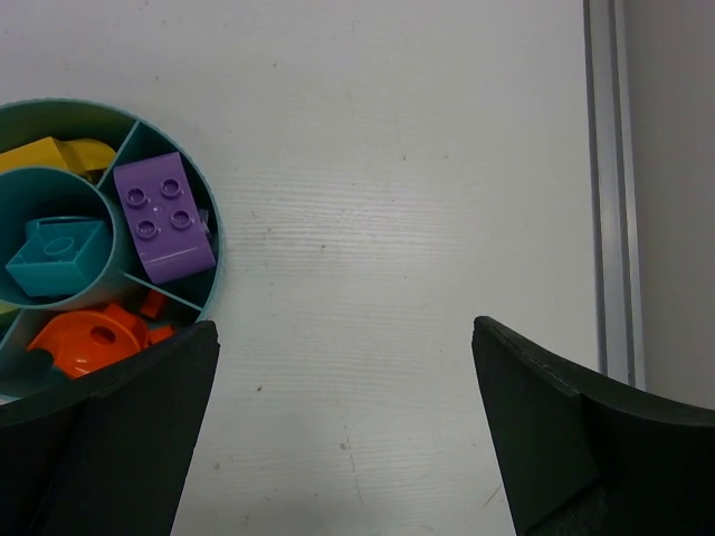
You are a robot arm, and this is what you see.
> Looking at the purple plastic brick, how wide is it? Use millimetres.
It's about 32 mm across.
> Estimate the physical length of the purple plastic brick from the picture. Use millimetres.
I make the purple plastic brick about 59 mm.
> Tell me how far into the scene the purple plastic brick sits, measured from the camera. Use millimetres.
It's 209 mm away.
